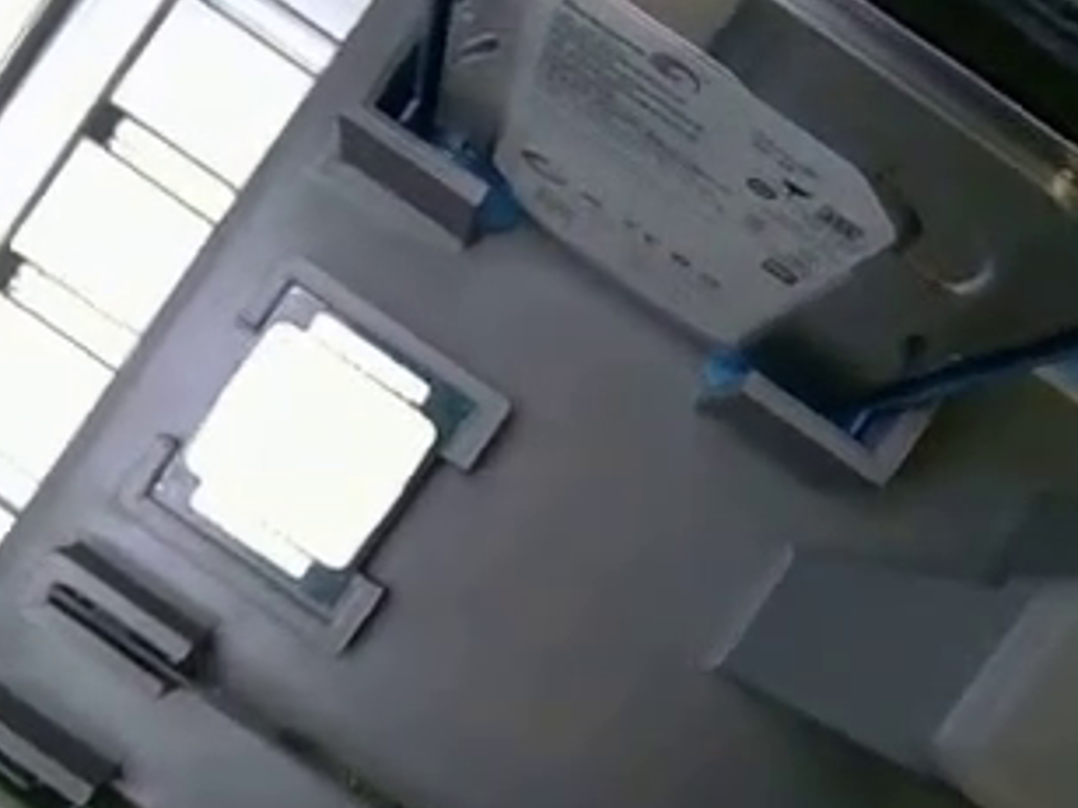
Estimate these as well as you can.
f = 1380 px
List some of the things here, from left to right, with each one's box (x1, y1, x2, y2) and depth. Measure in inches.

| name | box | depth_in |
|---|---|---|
| gray plastic block | [340, 105, 494, 245] | 10.5 |
| gray plastic block | [704, 374, 938, 486] | 10.2 |

